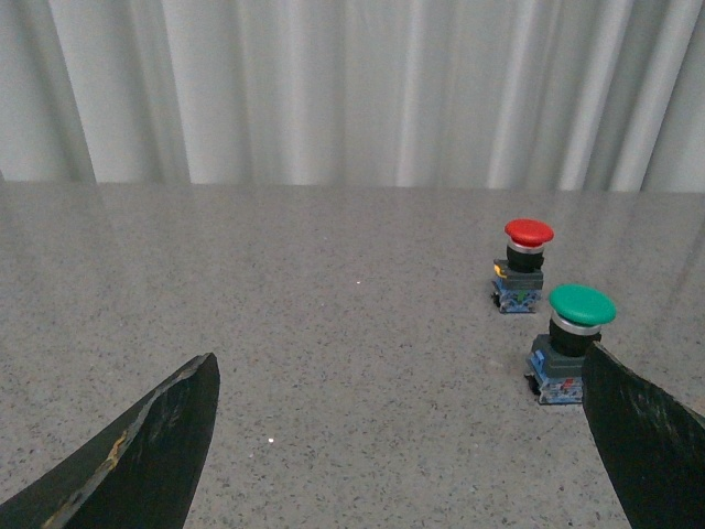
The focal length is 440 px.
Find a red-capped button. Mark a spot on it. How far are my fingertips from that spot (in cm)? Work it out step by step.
Where the fingertips would meet: pixel (396, 351), depth ≈ 10.2 cm
Red-capped button: pixel (527, 231), depth ≈ 35.3 cm
Forward = object depth - fingertip depth = 35.3 - 10.2 = 25.1 cm
Right of the fingertips ≈ 13.1 cm
Down from the fingertips ≈ -5.0 cm
Total distance = √(forward² + right² + down²) = √(25.1² + 13.1² + (-5.0)²) = 28.8 cm
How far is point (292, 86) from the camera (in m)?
0.612
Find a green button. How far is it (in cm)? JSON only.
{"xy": [584, 305], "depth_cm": 26.2}
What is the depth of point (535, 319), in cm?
37.8
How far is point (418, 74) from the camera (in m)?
0.603
